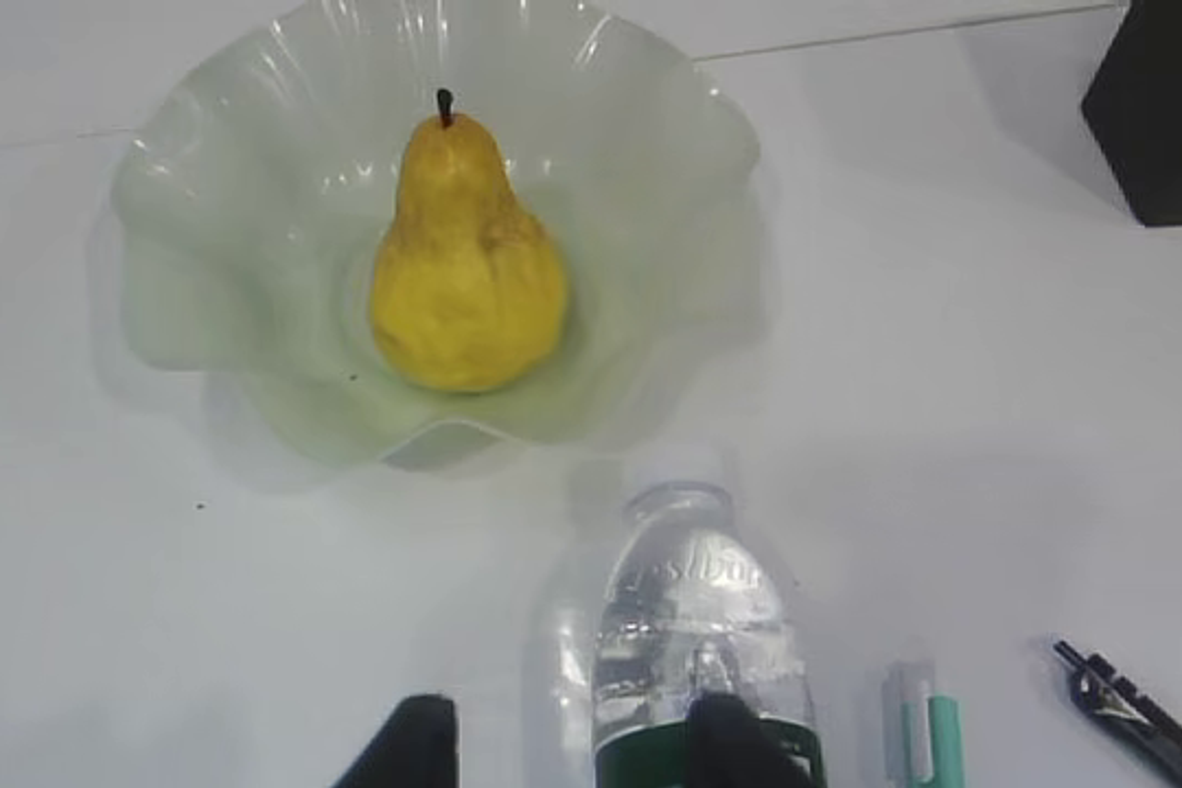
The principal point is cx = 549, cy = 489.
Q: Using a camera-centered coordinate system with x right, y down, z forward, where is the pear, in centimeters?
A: (-2.5, -6.3, 33.5)
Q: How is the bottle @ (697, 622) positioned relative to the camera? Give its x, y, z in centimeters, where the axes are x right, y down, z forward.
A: (3.9, 3.5, 28.6)
